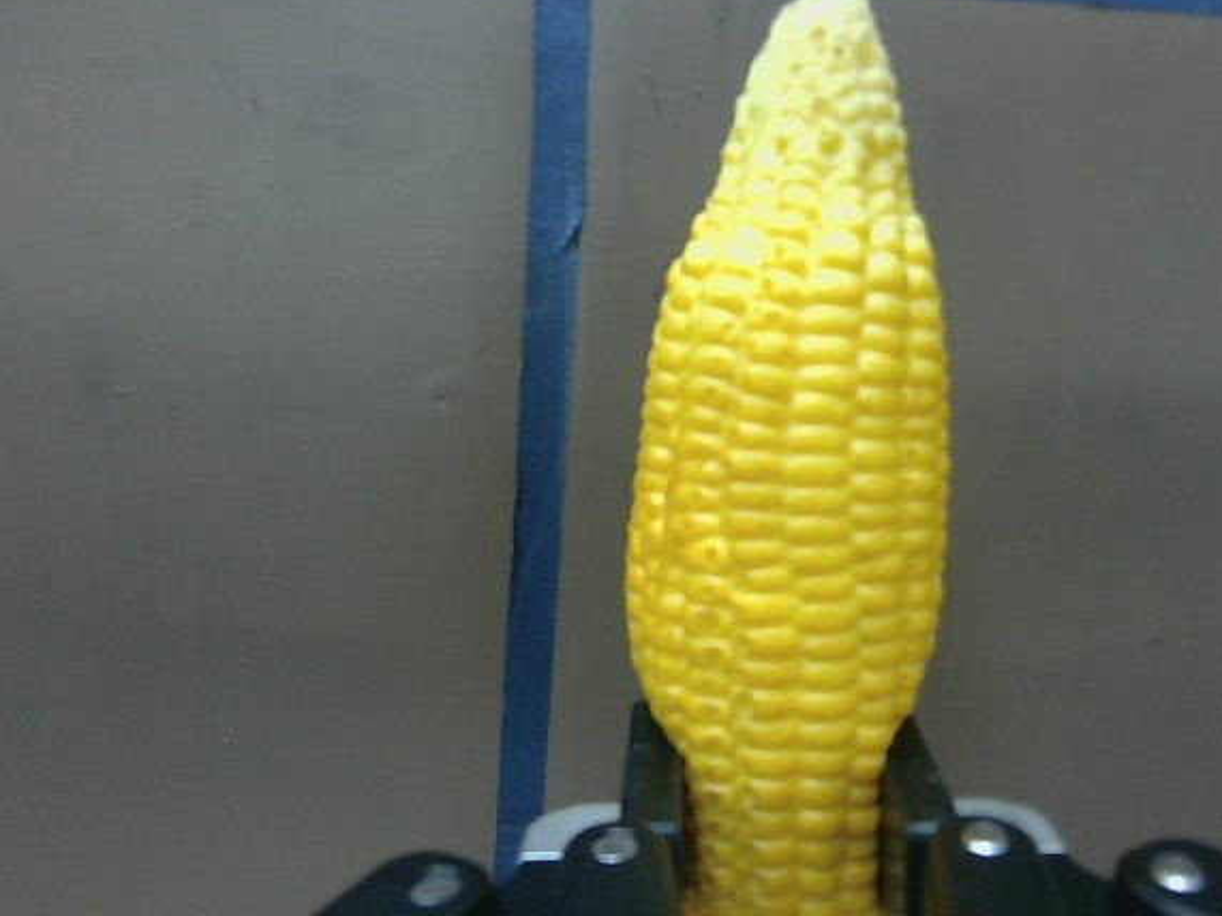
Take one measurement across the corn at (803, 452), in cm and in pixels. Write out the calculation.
Actual size ≈ 4.4 cm
Opposite edges: (640, 444), (950, 461)
Size in the image = sqrt((950 - 640)^2 + (461 - 444)^2) = 310 px
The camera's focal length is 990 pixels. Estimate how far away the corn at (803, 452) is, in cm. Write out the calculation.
Depth = focal length * actual size / size in the image = 990 * 4.4 / 310 = 14.1 cm
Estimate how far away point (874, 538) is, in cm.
13.4
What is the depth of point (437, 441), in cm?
19.4
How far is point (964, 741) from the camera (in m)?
0.195
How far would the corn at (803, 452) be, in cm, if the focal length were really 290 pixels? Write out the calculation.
Depth = focal length * actual size / size in the image = 290 * 4.4 / 310 = 4.1 cm
